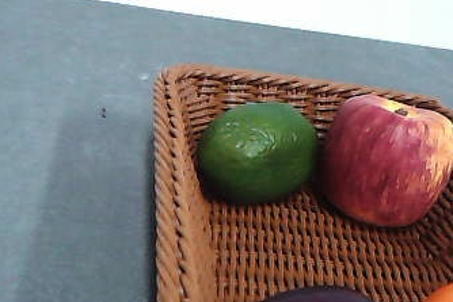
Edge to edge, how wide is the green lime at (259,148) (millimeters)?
About 70 mm
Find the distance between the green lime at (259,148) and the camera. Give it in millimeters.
About 336 mm
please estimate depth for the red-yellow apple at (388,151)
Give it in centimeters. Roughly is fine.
About 33 cm
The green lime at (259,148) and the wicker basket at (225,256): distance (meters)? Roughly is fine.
About 0.06 m
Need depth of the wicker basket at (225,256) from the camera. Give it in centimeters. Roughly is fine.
About 32 cm
